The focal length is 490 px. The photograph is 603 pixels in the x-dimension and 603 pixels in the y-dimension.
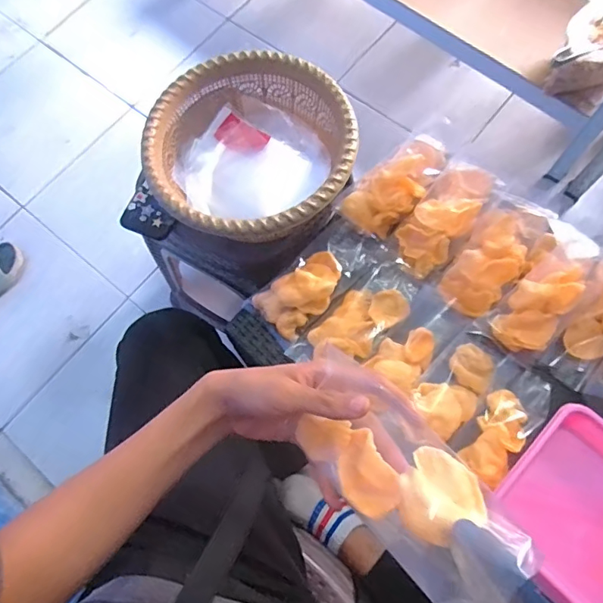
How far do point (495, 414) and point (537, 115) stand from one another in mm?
975

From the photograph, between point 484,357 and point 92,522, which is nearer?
point 92,522

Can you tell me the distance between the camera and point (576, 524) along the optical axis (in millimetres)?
565

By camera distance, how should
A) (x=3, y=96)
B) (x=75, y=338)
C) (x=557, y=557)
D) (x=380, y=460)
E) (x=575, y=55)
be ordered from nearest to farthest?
(x=380, y=460)
(x=557, y=557)
(x=575, y=55)
(x=75, y=338)
(x=3, y=96)

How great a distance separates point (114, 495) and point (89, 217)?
102.6 centimetres

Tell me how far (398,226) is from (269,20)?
3.589 ft

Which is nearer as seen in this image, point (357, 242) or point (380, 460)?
point (380, 460)

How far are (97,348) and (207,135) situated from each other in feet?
2.161

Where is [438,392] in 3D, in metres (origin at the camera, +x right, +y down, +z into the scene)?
(0.172, 0.115, 0.611)

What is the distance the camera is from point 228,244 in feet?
2.485

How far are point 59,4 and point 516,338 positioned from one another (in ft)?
5.227

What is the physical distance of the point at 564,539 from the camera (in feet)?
1.848

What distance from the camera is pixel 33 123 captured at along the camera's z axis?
1.328 meters

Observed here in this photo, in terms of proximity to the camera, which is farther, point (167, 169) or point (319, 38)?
point (319, 38)

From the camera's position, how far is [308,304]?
658mm

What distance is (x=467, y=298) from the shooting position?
0.650 meters

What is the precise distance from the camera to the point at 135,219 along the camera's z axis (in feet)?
2.330

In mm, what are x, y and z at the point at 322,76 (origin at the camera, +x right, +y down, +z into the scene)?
(27, -293, 635)

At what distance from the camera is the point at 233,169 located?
0.721m

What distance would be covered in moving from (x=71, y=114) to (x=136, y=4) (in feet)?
1.399

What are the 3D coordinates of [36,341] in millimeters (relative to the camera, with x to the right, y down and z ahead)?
(-639, 96, 1177)

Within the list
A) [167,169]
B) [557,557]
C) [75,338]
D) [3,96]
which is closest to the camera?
[557,557]

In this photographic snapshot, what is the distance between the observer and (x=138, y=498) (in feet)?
1.239
